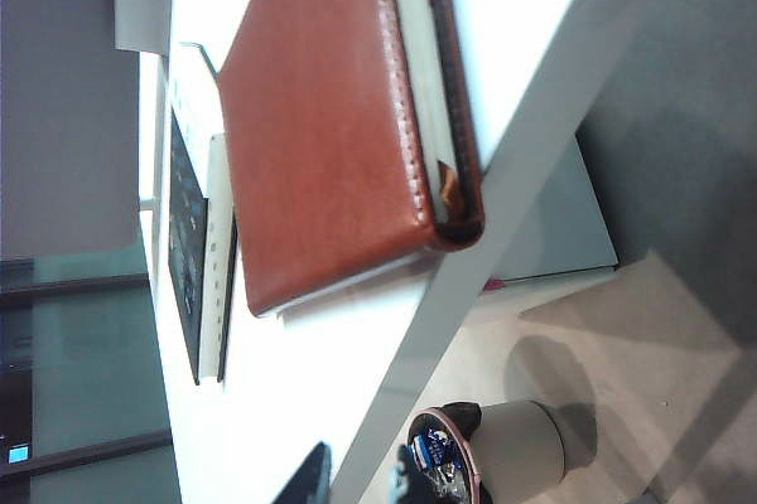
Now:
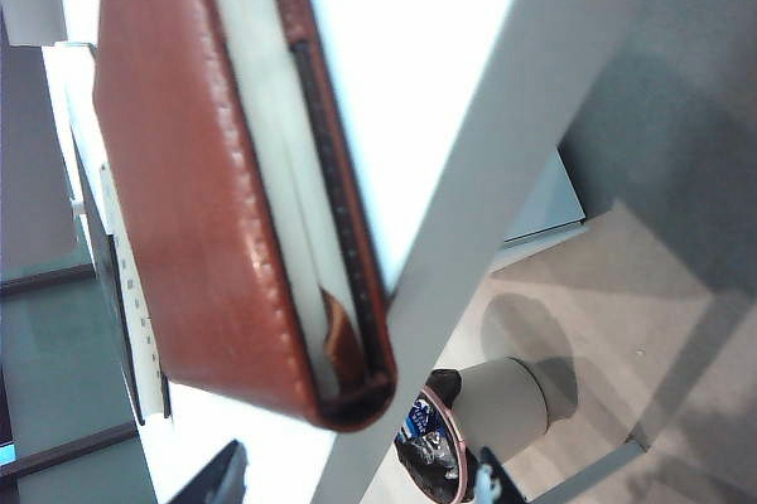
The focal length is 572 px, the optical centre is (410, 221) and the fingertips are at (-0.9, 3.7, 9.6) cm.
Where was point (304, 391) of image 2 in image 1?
[423, 213]
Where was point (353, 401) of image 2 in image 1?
[458, 228]
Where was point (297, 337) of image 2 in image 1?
[424, 177]
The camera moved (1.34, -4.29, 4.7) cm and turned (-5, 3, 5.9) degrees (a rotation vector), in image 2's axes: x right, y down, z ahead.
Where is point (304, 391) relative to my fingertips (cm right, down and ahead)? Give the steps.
Same point in image 1: (423, 213)
Lens distortion: small
With the camera's turn undone = (423, 213) rotated by (5, -3, -5.9) degrees = (390, 163)
Shift in y = 163 − 391 = -228 px
Pixels from centre = 163 − 221 = -58 px
Depth = (focal length × move down − pixels from centre × move ahead) / shift = (572 × (-4.29) − (-58) × 4.7) / (-228) = (-2453.88 − (-272.6)) / (-228) = -2181.28 / (-228) = 9.6 cm
Right of the camera = (x − centre x) × depth / focal length = (304 − 410) × 9.6 / 572 = -1.8 cm
Down from the camera = (y − centre y) × depth / focal length = (391 − 221) × 9.6 / 572 = 2.9 cm
Offset = (right, down, depth) − fingertips = (-1.8, 2.9, 9.6) − (-0.9, 3.7, 9.6) = (-0.9, -0.8, 0.0) cm
Between the fingers? yes
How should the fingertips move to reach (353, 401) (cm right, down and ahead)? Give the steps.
Same point in image 1: (458, 228)
Lens distortion: small
With the camera's turn undone = (458, 228) rotated by (5, -3, -5.9) degrees = (426, 175)
Shift in y = 175 − 401 = -226 px
Pixels from centre = 175 − 221 = -46 px
Depth = (focal length × move down − pixels from centre × move ahead) / shift = (572 × (-4.29) − (-46) × 4.7) / (-226) = (-2453.88 − (-216.2)) / (-226) = -2237.68 / (-226) = 9.9 cm
Right of the camera = (x − centre x) × depth / focal length = (353 − 410) × 9.9 / 572 = -1.0 cm
Down from the camera = (y − centre y) × depth / focal length = (401 − 221) × 9.9 / 572 = 3.1 cm
Offset = (right, down, depth) − fingertips = (-1.0, 3.1, 9.9) − (-0.9, 3.7, 9.6) = (-0.1, -0.6, 0.3) cm
Between the fingers? maybe
